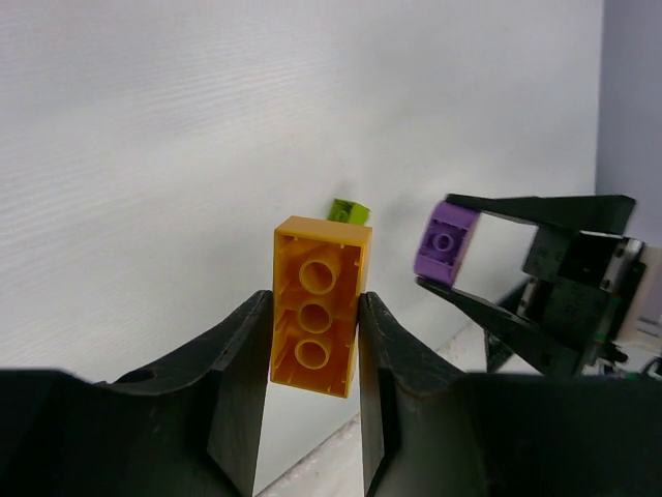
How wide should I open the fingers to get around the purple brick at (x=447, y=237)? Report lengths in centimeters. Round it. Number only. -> 3
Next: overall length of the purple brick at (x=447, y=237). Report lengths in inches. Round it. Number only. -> 2
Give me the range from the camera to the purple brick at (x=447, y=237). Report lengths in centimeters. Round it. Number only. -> 30
